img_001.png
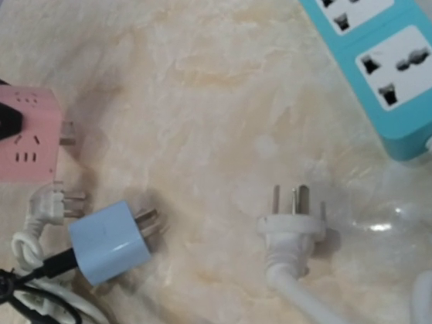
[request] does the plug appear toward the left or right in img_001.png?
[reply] Left.
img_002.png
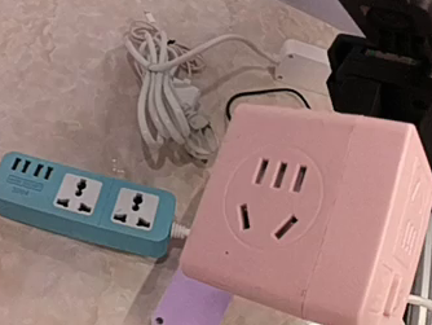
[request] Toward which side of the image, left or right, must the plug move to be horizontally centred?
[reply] Left.
